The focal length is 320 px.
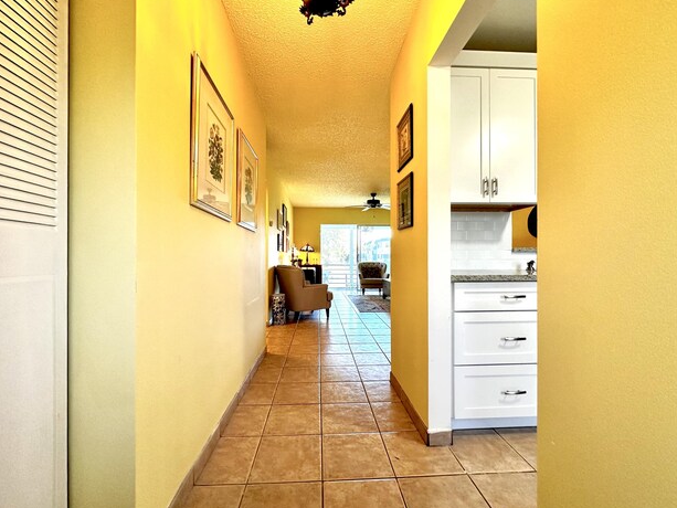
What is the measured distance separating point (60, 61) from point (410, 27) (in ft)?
6.33

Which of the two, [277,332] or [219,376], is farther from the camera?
[277,332]

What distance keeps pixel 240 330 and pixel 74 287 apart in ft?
4.58

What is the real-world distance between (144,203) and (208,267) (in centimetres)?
66

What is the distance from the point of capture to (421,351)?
6.12ft

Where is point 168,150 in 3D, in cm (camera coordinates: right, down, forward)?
(-65, -39, 119)

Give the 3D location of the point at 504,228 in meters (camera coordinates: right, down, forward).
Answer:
(1.28, -0.20, 2.47)

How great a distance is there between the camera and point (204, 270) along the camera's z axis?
1.59 meters

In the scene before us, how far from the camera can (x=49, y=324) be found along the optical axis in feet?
2.96

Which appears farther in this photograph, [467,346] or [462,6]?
[467,346]

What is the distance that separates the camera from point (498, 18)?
1.97 metres

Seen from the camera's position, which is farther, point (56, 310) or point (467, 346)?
point (467, 346)

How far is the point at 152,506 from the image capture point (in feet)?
3.51

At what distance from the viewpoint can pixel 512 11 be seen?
191 cm

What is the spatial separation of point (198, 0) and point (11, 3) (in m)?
0.92

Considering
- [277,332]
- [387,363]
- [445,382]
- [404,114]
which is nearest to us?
[445,382]

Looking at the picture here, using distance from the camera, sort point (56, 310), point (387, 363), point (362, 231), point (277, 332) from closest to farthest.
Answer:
point (56, 310), point (387, 363), point (277, 332), point (362, 231)

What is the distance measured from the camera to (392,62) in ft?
7.97

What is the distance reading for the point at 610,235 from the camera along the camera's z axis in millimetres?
651

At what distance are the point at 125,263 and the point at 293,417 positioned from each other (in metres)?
1.52

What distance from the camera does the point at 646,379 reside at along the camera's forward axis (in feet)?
1.88

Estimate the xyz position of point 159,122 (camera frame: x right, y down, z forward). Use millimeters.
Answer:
(-637, -469, 1117)

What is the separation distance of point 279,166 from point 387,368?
12.0 ft
